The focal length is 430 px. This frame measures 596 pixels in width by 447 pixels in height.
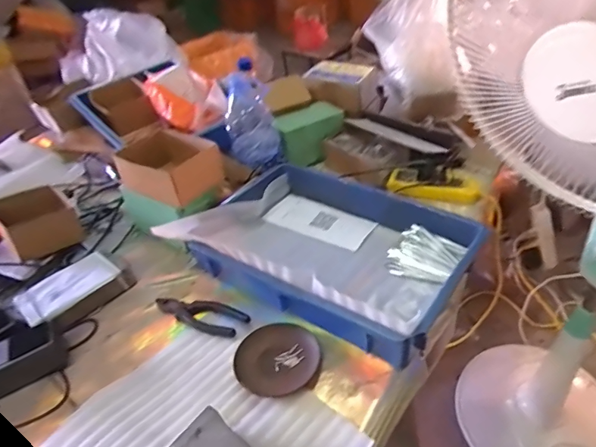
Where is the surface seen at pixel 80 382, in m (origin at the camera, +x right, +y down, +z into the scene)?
(-0.306, 0.226, 0.641)

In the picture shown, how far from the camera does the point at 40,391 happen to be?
644mm

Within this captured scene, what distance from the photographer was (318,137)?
1.044 m

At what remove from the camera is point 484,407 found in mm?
1012

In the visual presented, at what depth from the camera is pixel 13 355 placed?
650mm

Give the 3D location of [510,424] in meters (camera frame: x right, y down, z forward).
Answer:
(0.493, 0.468, 0.968)

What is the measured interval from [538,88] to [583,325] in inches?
21.98

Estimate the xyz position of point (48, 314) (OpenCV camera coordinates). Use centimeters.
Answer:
(-38.4, 14.1, 70.4)

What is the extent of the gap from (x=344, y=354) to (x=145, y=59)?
1.187 meters

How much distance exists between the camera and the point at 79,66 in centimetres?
133.4

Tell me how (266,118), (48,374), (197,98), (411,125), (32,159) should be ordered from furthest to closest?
(32,159) → (197,98) → (411,125) → (266,118) → (48,374)

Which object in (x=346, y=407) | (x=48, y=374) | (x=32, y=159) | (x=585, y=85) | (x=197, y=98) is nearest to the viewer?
(x=585, y=85)

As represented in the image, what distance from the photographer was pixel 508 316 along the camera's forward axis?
4.580 feet

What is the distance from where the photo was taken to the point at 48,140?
1363 millimetres

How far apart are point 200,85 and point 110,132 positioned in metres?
0.313

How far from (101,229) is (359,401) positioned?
2.139 feet

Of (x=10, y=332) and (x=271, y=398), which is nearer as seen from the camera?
(x=271, y=398)

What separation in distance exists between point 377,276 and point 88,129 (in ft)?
3.127

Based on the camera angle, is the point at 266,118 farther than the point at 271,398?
Yes

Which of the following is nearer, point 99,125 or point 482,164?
point 482,164

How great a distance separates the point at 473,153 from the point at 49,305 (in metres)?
0.856

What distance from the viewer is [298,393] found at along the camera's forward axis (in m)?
0.569

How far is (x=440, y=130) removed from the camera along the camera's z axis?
3.086 feet
